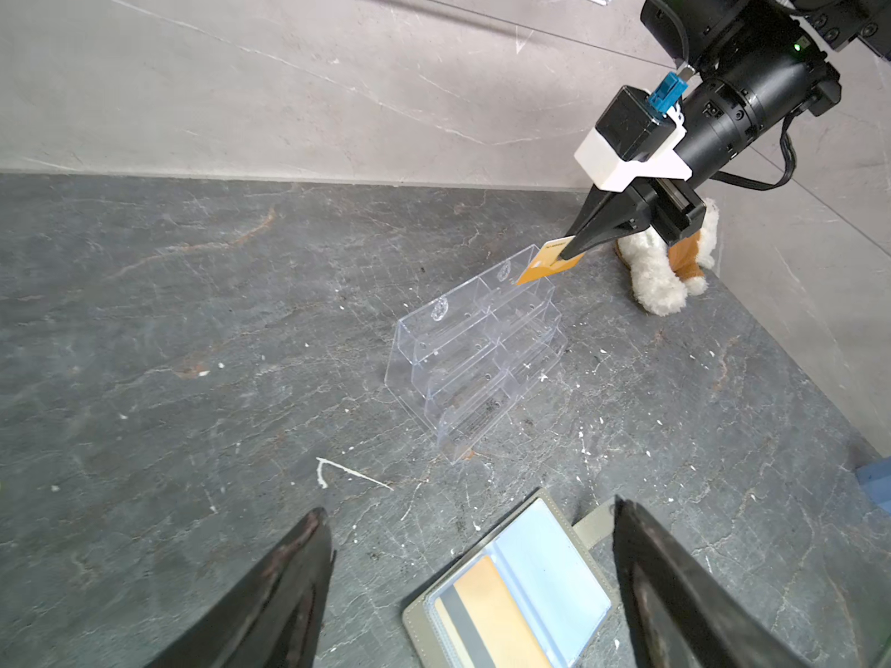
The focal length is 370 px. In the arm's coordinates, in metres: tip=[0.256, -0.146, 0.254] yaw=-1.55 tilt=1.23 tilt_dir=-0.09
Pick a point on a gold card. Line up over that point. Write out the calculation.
Gold card: at (492, 608)
Where the gripper would land: (377, 633)
Error right in the picture ≈ 0.084 m
Error up in the picture ≈ 0.016 m
Picture right, in the arm's axes = (cos(yaw), sin(yaw)) = (cos(-1.55), sin(-1.55)) = (0.021, -1.000)
Picture up, in the arm's axes = (-sin(yaw), cos(yaw)) = (1.000, 0.021)
Move = error right * picture right + error up * picture up = 0.084 * (0.021, -1.000) + 0.016 * (1.000, 0.021) = (0.018, -0.084) m
New position = tip + move = (0.256, -0.146) + (0.018, -0.084) = (0.274, -0.230) m
Distance to move = sqrt(0.018^2 + (-0.084)^2) = 0.086 m
Lined up already (within 0.02 m)? 0.086 >= 0.02, so no
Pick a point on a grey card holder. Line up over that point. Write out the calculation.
Grey card holder: at (556, 561)
Where the gripper would land: (377, 633)
Error right in the picture ≈ 0.143 m
Error up in the picture ≈ 0.048 m
Picture right, in the arm's axes = (cos(yaw), sin(yaw)) = (cos(-1.55), sin(-1.55)) = (0.021, -1.000)
Picture up, in the arm's axes = (-sin(yaw), cos(yaw)) = (1.000, 0.021)
Move = error right * picture right + error up * picture up = 0.143 * (0.021, -1.000) + 0.048 * (1.000, 0.021) = (0.051, -0.142) m
New position = tip + move = (0.256, -0.146) + (0.051, -0.142) = (0.307, -0.288) m
Distance to move = sqrt(0.051^2 + (-0.142)^2) = 0.151 m
Lined up already (within 0.02 m)? 0.151 >= 0.02, so no
